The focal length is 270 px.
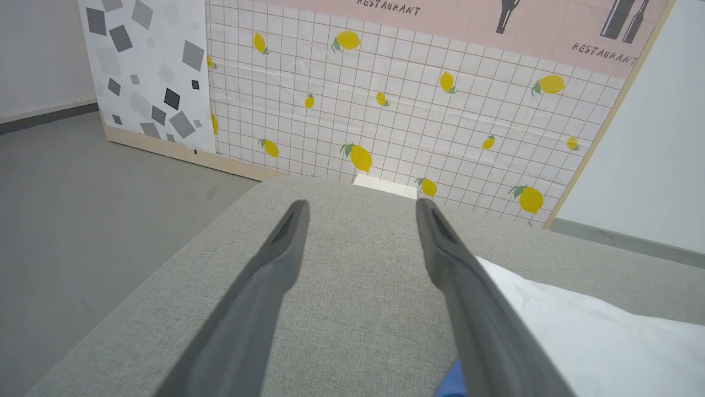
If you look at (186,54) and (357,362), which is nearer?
(357,362)

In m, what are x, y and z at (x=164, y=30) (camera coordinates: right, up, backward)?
(-0.640, 0.542, -0.906)

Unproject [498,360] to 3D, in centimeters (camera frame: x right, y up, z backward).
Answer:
(3.5, -4.1, -6.2)

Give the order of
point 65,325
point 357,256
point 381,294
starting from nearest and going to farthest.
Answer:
1. point 381,294
2. point 357,256
3. point 65,325

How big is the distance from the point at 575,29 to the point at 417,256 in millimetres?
805

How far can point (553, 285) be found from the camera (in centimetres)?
28.3

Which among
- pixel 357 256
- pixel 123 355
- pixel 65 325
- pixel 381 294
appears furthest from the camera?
pixel 65 325

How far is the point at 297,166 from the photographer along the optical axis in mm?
1050

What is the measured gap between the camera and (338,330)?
23.1 centimetres

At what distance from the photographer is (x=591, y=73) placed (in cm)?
72.1

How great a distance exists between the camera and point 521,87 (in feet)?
2.543

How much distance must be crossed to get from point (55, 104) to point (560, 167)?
221.4 cm

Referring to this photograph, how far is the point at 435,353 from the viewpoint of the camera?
0.222 metres

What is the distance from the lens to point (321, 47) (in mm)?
835

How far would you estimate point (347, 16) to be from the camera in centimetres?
78.2

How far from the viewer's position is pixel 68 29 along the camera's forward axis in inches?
47.55

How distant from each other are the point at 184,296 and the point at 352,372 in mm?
163

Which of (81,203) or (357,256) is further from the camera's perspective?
(81,203)

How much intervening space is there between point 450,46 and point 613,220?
0.995 metres

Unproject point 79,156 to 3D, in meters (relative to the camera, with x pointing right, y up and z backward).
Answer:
(-1.157, 0.134, -1.108)

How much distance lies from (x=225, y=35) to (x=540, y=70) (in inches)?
38.06

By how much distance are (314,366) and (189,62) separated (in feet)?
3.562

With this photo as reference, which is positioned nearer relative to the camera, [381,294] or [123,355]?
[123,355]
